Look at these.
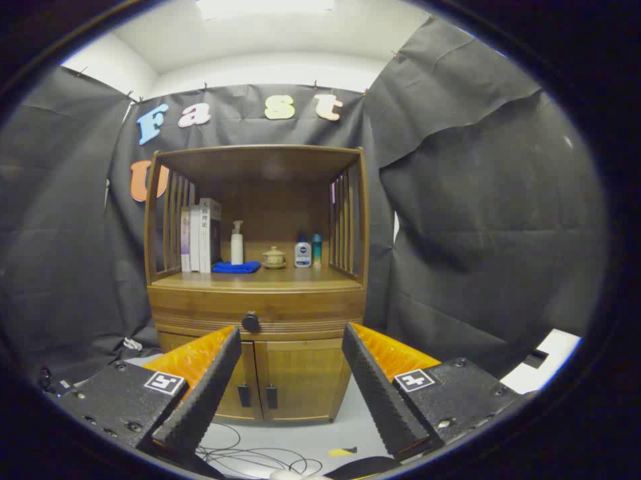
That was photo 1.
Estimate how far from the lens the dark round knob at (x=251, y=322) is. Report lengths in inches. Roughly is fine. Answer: About 16 in.
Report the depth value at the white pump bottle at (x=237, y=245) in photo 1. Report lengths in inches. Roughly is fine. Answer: About 29 in.
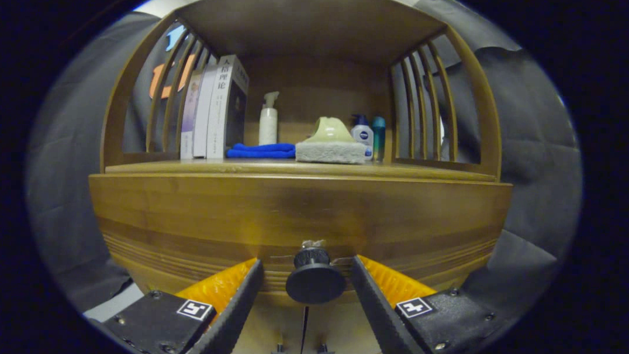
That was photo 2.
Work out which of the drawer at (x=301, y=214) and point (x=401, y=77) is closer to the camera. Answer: The drawer at (x=301, y=214).
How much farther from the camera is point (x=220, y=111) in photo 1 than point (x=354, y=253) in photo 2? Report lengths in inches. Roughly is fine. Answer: 35 in.
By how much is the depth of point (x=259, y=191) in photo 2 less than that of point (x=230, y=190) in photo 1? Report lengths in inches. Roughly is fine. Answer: 25 in.
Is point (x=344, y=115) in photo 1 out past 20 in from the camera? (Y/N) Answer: Y.
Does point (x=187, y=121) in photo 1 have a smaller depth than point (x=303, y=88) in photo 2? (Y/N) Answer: N.
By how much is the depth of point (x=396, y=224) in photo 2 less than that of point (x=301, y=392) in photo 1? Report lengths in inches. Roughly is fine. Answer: 13 in.
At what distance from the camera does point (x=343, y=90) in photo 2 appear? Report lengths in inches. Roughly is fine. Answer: About 19 in.
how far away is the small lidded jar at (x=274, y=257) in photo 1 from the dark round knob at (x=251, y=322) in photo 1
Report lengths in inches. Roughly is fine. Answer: About 14 in.
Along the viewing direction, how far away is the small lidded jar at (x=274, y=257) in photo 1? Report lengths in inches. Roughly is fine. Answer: About 29 in.
